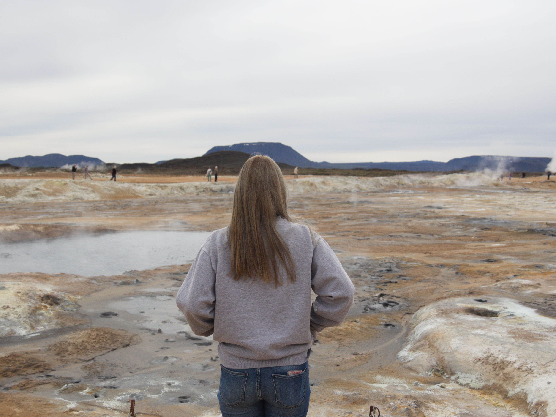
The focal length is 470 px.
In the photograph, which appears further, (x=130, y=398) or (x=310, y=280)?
(x=130, y=398)

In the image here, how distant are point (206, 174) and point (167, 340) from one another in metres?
50.5

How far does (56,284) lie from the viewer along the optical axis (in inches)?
304

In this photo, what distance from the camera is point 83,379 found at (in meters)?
4.65

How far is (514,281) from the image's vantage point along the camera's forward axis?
7.65 m

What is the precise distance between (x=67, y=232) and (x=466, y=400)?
1264 cm

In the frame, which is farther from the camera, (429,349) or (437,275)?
(437,275)

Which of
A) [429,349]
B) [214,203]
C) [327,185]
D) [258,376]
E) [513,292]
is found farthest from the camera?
[327,185]

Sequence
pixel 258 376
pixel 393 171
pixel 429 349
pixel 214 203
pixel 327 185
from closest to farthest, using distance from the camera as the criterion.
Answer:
pixel 258 376 < pixel 429 349 < pixel 214 203 < pixel 327 185 < pixel 393 171

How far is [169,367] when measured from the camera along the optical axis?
5.04 metres

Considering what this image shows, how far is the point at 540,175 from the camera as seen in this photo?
66.2m

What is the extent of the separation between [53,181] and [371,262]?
24.9 metres

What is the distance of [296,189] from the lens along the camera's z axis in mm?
38613

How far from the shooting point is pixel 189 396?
434cm

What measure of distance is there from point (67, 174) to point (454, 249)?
45534mm

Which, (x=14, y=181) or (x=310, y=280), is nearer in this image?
(x=310, y=280)

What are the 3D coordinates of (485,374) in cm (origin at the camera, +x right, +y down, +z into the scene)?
(197, 158, 454)

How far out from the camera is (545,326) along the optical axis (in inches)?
213

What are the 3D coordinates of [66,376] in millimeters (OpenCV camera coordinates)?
(-2169, 1724, 4714)

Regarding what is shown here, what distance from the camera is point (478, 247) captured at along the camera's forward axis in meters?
11.8

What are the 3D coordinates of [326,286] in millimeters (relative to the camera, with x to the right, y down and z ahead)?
(190, 307, 1851)

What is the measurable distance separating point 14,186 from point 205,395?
28.8 m

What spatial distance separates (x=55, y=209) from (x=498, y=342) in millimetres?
21279
